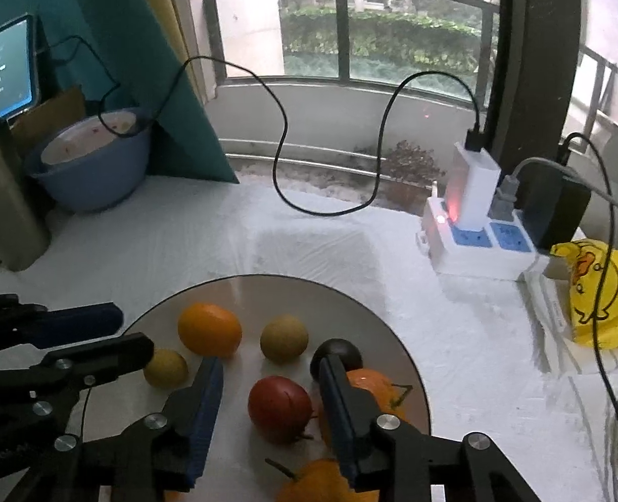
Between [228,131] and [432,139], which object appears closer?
[432,139]

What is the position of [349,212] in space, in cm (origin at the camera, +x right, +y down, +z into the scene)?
(3.7, -3.5, 28.2)

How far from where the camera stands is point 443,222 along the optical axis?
0.233 metres

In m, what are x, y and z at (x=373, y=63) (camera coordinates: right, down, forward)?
(0.384, -1.039, 1.482)

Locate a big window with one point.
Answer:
(376, 27)

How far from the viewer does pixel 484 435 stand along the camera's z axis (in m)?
0.066

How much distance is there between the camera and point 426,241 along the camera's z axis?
25.3 centimetres

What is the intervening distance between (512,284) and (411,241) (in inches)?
3.76

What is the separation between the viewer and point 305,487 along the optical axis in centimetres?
9.1

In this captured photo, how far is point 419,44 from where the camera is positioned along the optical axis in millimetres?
1321

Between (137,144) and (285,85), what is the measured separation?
4.994 feet

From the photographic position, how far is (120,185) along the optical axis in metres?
0.279

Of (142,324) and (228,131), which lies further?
(228,131)

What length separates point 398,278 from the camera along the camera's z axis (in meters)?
0.226

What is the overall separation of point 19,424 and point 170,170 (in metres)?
0.327

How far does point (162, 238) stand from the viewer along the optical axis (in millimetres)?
258

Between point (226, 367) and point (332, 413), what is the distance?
9.9cm

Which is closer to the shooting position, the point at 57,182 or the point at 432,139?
the point at 57,182
